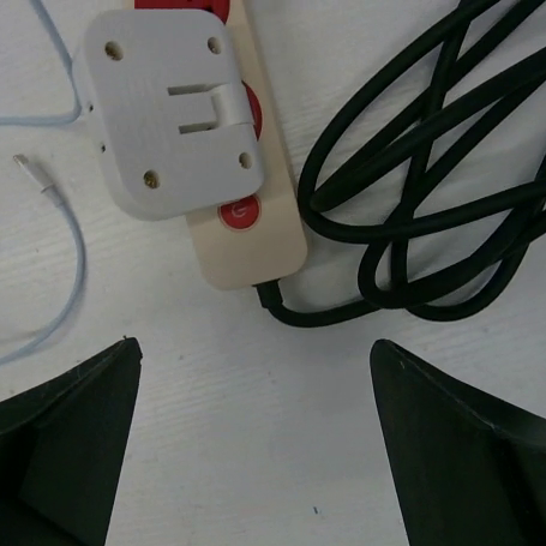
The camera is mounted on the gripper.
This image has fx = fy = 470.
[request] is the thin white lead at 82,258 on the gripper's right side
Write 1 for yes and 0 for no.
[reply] 0
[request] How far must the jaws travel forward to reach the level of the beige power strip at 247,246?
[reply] 2.2 inches
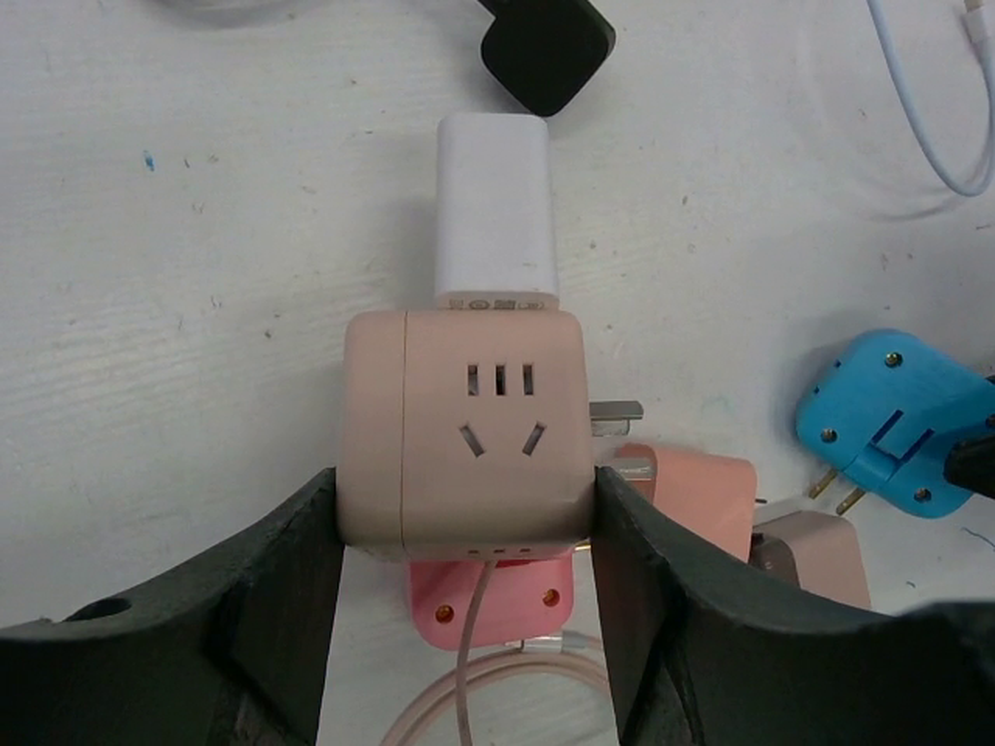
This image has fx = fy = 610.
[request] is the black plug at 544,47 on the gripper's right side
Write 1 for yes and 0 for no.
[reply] 1
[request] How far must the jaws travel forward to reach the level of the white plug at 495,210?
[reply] 2.1 inches
